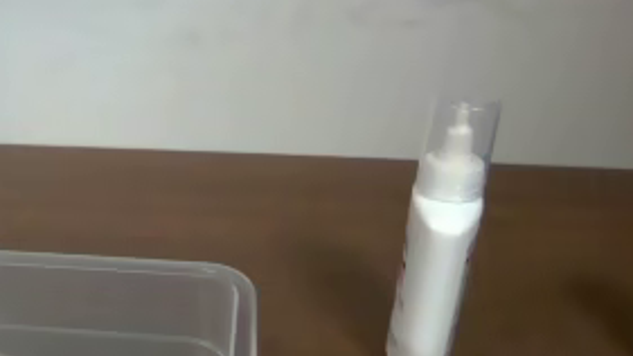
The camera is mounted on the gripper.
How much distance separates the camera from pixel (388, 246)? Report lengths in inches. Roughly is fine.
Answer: ~20 in
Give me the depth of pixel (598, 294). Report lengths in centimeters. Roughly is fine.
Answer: ~47 cm
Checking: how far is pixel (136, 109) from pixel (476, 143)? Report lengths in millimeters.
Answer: ~351 mm
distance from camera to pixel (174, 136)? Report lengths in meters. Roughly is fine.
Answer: ~0.62 m
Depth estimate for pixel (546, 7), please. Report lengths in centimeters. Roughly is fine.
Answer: ~59 cm
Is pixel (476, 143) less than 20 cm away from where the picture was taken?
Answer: no
